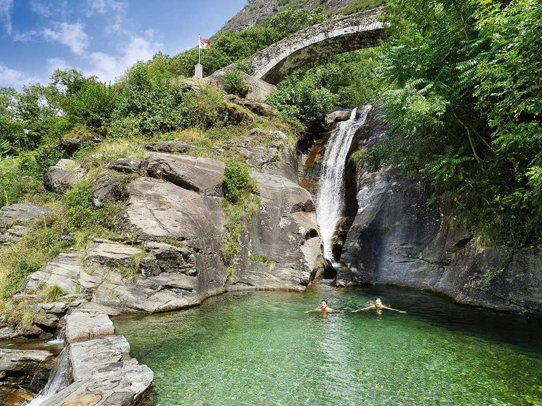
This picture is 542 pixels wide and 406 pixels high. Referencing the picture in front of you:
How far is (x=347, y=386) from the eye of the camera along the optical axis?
5098 mm

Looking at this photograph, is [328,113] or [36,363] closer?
[36,363]

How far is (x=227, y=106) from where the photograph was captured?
1870cm

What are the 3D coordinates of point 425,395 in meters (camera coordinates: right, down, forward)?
(2.20, 2.75, 4.80)

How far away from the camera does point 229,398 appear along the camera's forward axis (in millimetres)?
4777

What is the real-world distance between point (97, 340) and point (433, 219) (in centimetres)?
1117

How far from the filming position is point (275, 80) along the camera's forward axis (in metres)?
30.3

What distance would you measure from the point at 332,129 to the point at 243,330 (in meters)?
17.0

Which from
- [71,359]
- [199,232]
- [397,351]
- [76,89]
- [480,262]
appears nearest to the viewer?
[71,359]

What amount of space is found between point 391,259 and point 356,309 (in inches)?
147

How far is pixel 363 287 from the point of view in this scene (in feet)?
40.6

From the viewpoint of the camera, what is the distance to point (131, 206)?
11062 mm

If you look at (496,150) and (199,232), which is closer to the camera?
(496,150)

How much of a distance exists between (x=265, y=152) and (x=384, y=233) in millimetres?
7199

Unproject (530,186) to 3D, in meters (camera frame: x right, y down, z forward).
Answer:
(5.92, -0.38, 7.67)

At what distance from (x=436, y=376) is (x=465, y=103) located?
7148mm

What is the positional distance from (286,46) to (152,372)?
27.8 m

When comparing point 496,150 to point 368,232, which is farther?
point 368,232

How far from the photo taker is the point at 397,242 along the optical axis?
12750 millimetres

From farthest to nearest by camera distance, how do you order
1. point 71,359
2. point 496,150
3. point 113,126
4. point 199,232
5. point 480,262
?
point 113,126 > point 199,232 > point 480,262 > point 496,150 > point 71,359

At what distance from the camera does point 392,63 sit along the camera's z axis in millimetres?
10781

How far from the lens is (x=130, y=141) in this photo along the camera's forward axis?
1608cm

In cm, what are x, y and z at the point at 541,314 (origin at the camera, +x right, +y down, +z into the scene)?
(647, 267, 804)
